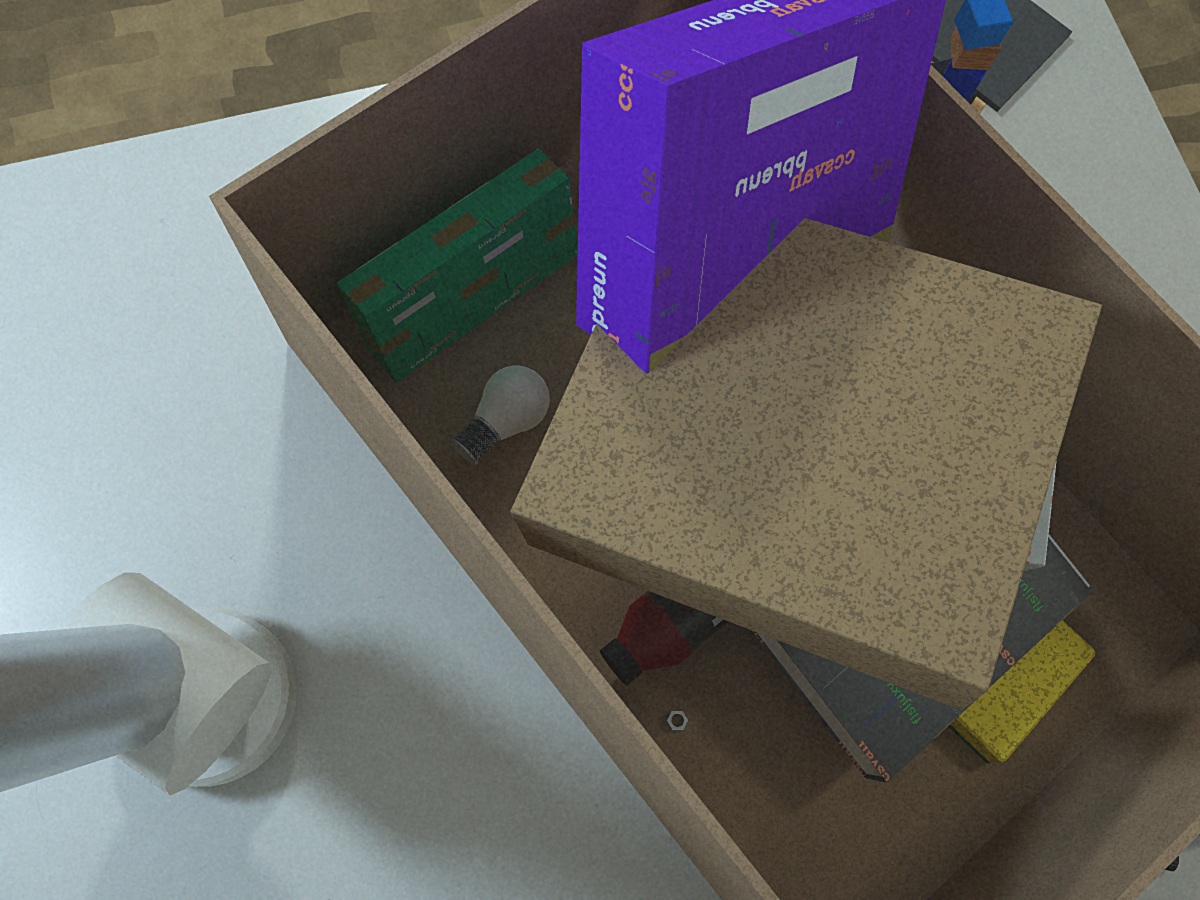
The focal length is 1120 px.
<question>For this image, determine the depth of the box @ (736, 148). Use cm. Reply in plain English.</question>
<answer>Roughly 57.2cm from the viewpoint.</answer>
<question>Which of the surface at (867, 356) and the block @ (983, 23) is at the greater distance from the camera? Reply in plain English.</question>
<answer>The more distant is the block @ (983, 23).</answer>
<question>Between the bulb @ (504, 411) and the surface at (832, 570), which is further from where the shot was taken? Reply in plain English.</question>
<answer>The bulb @ (504, 411) is the farther one.</answer>
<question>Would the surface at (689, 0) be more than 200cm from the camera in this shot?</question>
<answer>no</answer>
